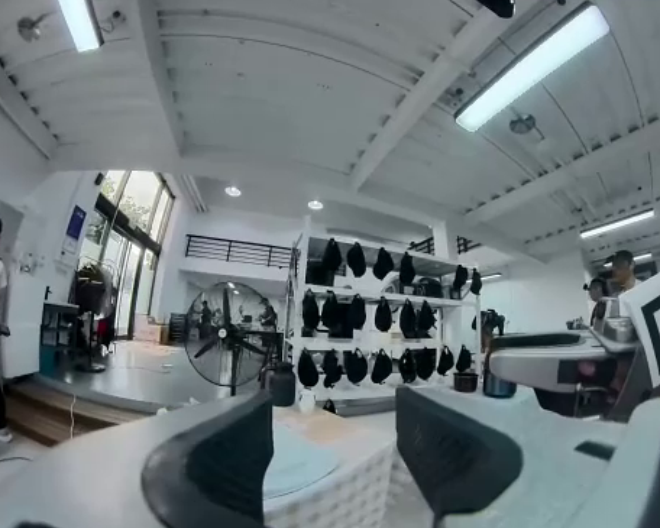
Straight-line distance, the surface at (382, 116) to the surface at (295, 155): 3 feet.
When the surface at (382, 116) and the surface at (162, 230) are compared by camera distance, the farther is the surface at (162, 230).
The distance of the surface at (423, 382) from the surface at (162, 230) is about 23 feet.
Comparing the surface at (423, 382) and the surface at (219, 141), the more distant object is the surface at (219, 141).
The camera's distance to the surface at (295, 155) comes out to 8 feet.
